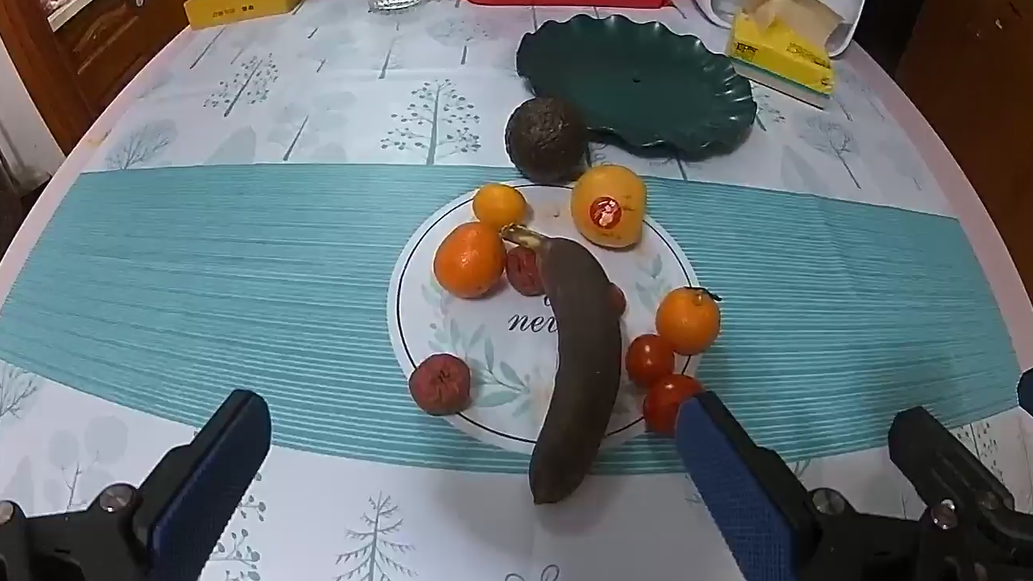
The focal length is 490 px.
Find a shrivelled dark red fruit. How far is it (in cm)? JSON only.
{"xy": [441, 380], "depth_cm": 24.3}
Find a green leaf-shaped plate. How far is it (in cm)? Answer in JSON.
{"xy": [643, 85], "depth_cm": 44.0}
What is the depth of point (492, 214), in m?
0.320
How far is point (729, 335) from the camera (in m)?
0.279
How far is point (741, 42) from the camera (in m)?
0.445
